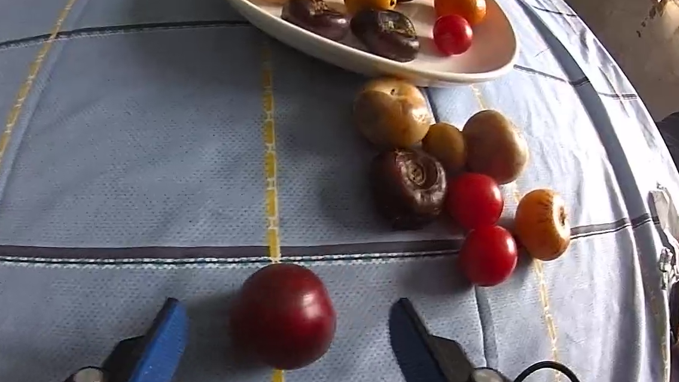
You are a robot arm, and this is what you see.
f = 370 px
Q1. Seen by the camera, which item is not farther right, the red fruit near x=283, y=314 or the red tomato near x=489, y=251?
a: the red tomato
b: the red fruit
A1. b

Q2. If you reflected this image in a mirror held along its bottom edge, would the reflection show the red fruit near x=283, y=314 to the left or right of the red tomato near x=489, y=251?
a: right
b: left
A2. b

